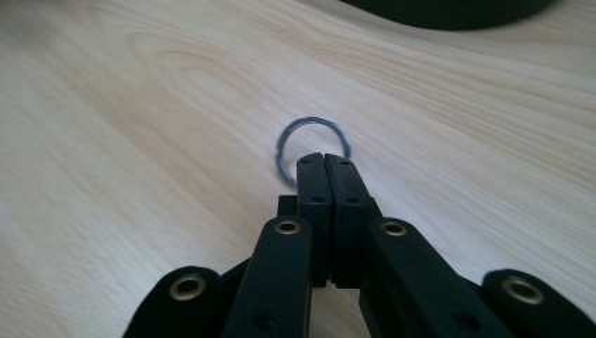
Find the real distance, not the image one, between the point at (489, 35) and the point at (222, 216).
~15.8 cm

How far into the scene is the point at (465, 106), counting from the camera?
~13.5 cm

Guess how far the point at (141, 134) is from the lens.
~14.2 cm

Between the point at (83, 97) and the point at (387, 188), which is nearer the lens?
the point at (387, 188)

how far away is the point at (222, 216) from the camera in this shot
~11.8 cm

